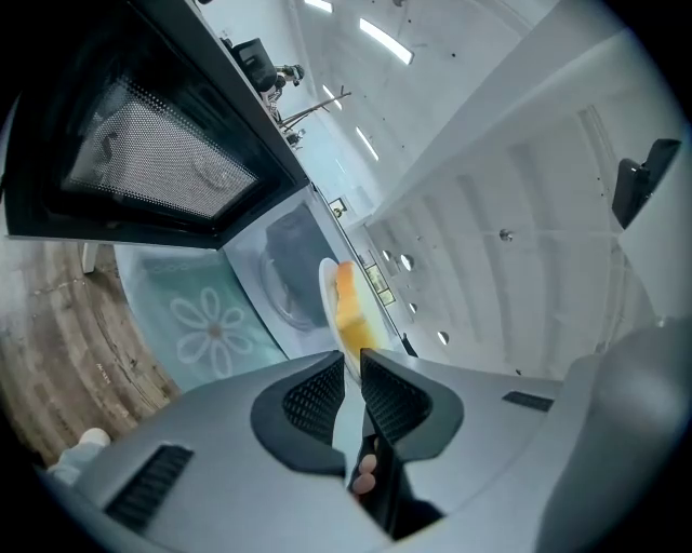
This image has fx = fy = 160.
What's the depth to the teal flowered cloth?
Answer:
Looks like 22.1 cm.
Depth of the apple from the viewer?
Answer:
I can't answer that: there isn't an apple in the photo.
what is distance of the spot at [468, 280] to the camera
Answer:
Approximately 361.6 cm.
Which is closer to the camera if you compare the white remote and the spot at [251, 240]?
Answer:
I can't find the white remote in this picture.
How far away from the viewer does the spot at [366, 212] sit?
Answer:
Its depth is about 510.3 cm.
